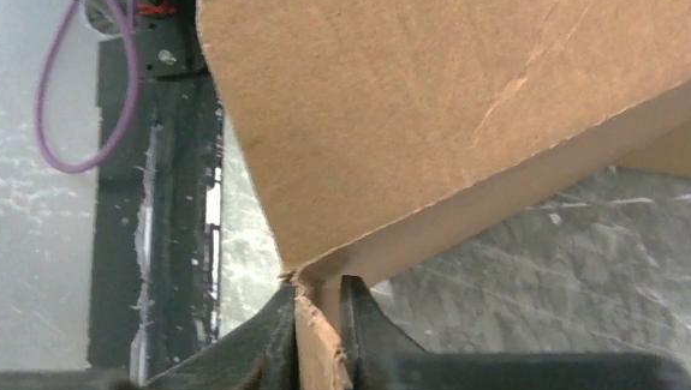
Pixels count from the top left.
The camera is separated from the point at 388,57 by 12.5 cm.
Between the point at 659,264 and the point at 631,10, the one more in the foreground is the point at 631,10.
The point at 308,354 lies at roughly 9.9 cm from the camera.
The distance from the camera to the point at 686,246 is 33.5 cm.
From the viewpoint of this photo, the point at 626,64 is 12.4 cm away.
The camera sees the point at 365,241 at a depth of 13.2 cm.
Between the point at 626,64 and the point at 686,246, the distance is 27.0 cm.
